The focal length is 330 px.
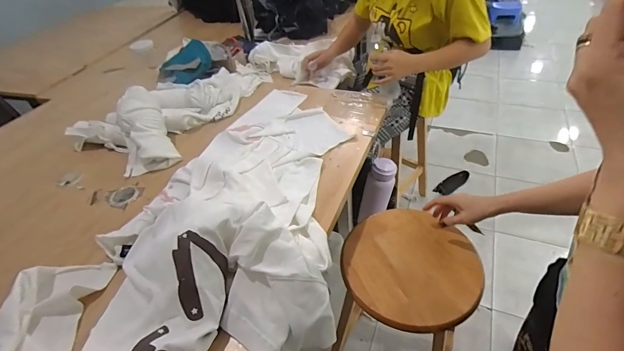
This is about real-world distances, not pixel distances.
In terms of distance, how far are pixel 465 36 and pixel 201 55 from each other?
2.732ft

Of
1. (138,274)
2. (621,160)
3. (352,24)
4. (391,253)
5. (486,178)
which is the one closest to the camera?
(621,160)

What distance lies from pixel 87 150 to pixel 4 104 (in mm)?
824

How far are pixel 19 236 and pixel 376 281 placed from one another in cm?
89.5

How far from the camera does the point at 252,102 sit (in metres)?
1.116

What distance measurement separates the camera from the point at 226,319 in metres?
0.517

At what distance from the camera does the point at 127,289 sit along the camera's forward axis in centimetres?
57.9

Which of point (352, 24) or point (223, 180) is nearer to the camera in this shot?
point (223, 180)

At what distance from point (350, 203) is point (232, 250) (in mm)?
520

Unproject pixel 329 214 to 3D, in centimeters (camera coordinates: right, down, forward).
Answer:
(3.7, 8.1, 68.1)

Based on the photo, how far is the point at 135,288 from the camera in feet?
1.878

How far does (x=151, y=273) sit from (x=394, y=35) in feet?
3.260

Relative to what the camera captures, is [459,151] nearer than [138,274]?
No

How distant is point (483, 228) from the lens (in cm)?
153.5

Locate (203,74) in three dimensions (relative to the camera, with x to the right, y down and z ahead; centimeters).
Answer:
(-36.3, -33.6, 110.0)

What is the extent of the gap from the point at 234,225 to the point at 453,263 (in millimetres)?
443

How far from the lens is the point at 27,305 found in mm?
562

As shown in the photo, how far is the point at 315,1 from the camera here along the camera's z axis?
4.651 ft

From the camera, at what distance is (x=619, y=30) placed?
21.4cm

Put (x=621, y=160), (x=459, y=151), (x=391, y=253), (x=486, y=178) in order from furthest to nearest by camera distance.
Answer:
1. (x=459, y=151)
2. (x=486, y=178)
3. (x=391, y=253)
4. (x=621, y=160)

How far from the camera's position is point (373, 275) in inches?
26.59

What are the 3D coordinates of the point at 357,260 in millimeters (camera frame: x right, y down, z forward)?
(96, 181, 702)

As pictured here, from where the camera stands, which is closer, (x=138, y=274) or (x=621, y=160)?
(x=621, y=160)
